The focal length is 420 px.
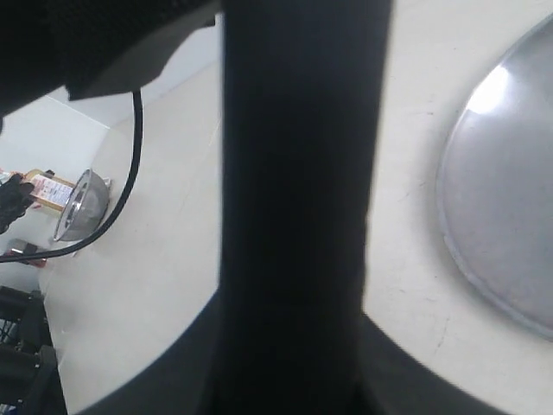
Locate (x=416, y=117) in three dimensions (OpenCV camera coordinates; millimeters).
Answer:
(111, -58, 334)

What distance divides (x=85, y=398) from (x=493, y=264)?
0.61m

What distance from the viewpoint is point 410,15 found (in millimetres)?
404

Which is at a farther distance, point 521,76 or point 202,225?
point 202,225

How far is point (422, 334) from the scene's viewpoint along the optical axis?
0.810 ft

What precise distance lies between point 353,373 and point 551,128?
23.1 cm

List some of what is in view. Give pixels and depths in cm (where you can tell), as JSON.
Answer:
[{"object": "black cable", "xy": [130, 173]}, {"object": "metal bowl", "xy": [79, 203], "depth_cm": 102.4}]

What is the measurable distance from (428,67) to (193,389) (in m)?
0.34

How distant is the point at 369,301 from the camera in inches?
11.35

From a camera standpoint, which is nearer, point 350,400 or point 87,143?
point 350,400

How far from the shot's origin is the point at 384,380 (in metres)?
0.07

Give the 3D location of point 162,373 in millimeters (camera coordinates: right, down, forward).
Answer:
(-18, 29, 70)

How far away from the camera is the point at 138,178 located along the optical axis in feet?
3.10

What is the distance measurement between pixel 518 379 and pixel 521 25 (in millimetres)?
231

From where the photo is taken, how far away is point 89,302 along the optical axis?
82.5cm

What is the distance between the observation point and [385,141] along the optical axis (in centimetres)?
35.0

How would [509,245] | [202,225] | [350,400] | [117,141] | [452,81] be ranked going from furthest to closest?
[117,141] > [202,225] > [452,81] > [509,245] > [350,400]

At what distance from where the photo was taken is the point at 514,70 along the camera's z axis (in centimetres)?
27.3
